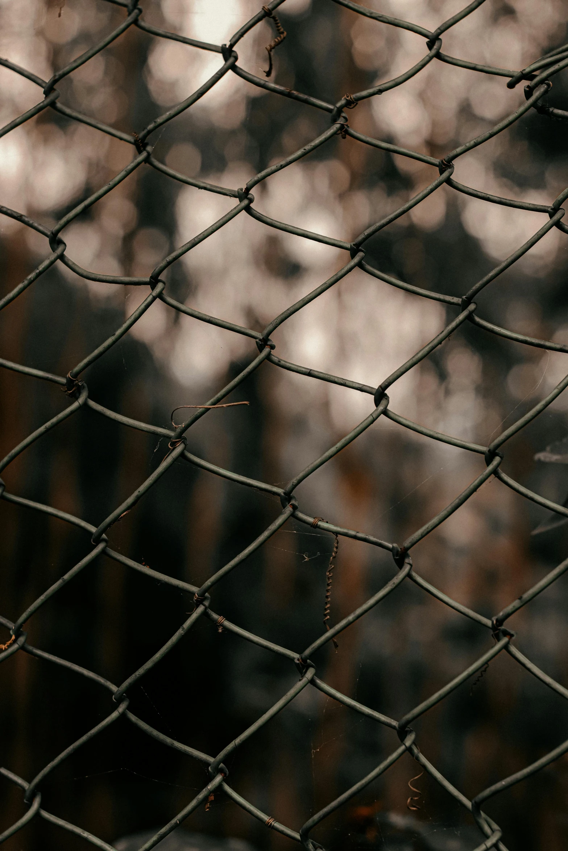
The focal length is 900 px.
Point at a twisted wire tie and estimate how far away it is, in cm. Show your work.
Position in the image: (329, 589)
Endpoints: (335, 535), (335, 652)
Apparent span = 652 - 535 = 117 px
Actual span ~ 5.6 cm
Distance from the camera = focal length * actual span / apparent span = 900 * 5.6 / 117 = 43.1 cm
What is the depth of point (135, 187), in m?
0.46
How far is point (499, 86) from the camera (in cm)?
45.4
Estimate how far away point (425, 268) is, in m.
0.45
